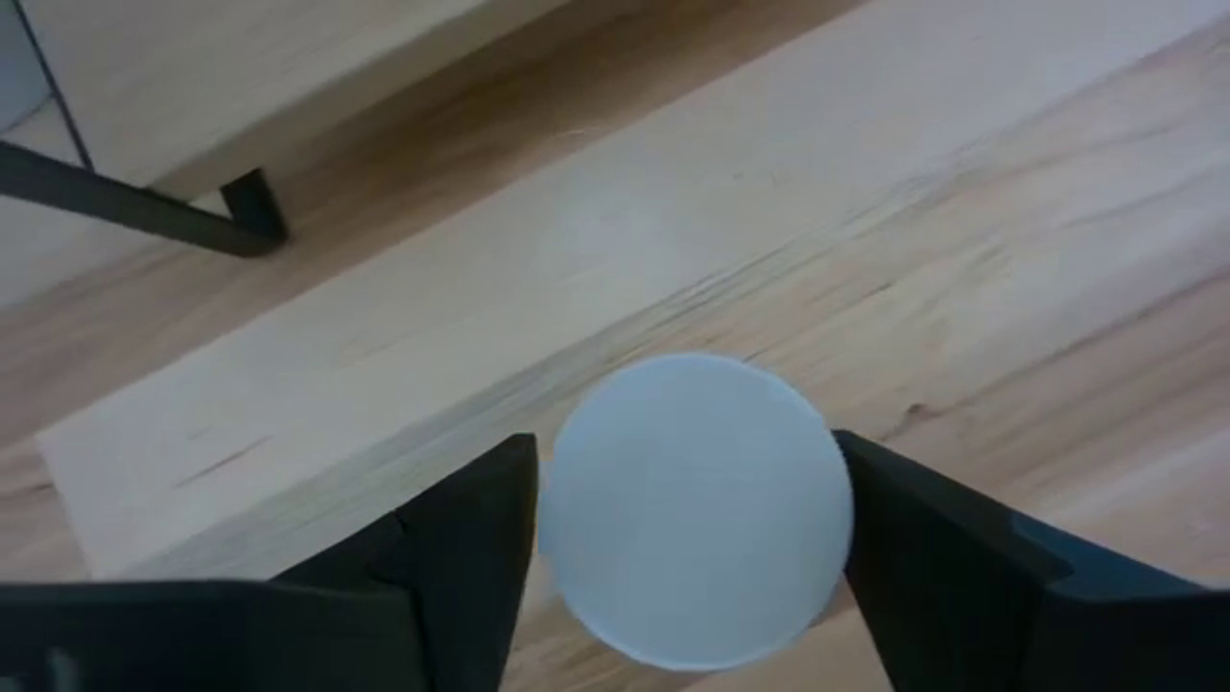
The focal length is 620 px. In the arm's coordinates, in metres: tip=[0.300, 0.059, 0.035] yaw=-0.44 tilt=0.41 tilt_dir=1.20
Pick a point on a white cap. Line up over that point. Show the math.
White cap: pixel (692, 508)
Where the gripper would land: (678, 460)
Error right in the picture ≈ 0.001 m
Error up in the picture ≈ -0.006 m
Picture right, in the arm's axes = (cos(yaw), sin(yaw)) = (cos(-0.44), sin(-0.44)) = (0.905, -0.426)
Picture up, in the arm's axes = (-sin(yaw), cos(yaw)) = (0.426, 0.905)
Move = error right × picture right + error up × picture up = 0.001 × (0.905, -0.426) + (-0.006) × (0.426, 0.905) = (-0.002, -0.006) m
Target = tip + move = (0.300, 0.059) + (-0.002, -0.006) = (0.298, 0.053) m
Length of the move = √((-0.002)² + (-0.006)²) = 0.006 m
Lined up to begin with (within 0.02 m)? 0.006 < 0.02, so yes
